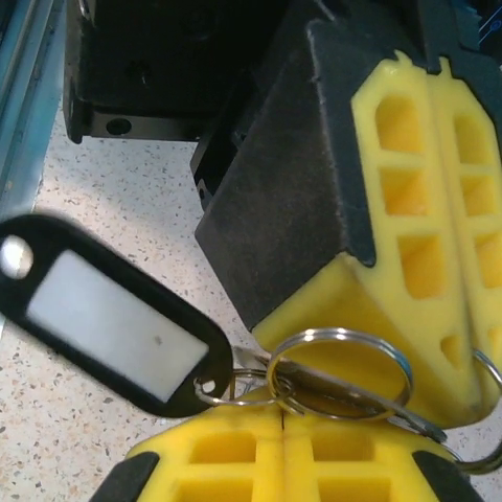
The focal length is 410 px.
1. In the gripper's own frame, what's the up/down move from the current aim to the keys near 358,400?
1.8 cm up
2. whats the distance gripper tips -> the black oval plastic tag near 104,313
4.4 cm
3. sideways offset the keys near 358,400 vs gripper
1.3 cm right
